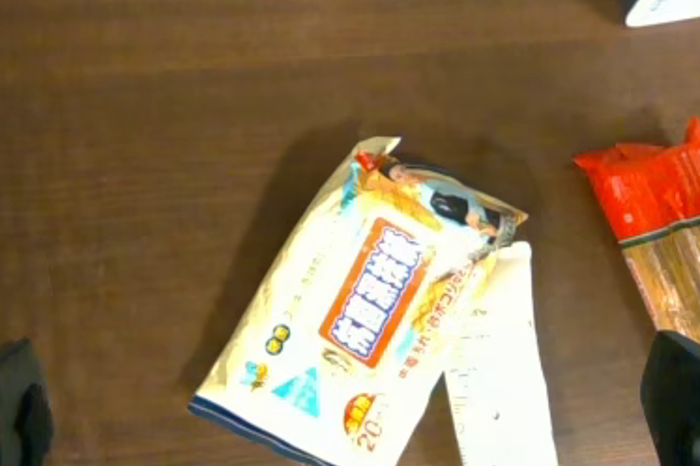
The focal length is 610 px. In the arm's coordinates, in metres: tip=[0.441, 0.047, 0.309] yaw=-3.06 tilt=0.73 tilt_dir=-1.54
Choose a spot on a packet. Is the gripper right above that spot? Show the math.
Packet: pixel (328, 369)
Spot straight below the gripper: (325, 335)
Offset right in the image ≈ 0.002 m
Offset up in the image ≈ -0.020 m
Image right, in the arm's axes = (cos(yaw), sin(yaw)) = (cos(-3.06), sin(-3.06)) = (-0.997, -0.082)
Image up, in the arm's axes = (-sin(yaw), cos(yaw)) = (0.082, -0.997)
Move = offset right × image right + offset up × image up = 0.002 × (-0.997, -0.082) + (-0.020) × (0.082, -0.997) = (-0.004, 0.020) m
Goal = tip + move = (0.441, 0.047) + (-0.004, 0.020) = (0.437, 0.067) m
Distance to move = √((-0.004)² + 0.020²) = 0.02040 m
Lined up (within 0.02 m)? 0.02040 ≥ 0.02, so no
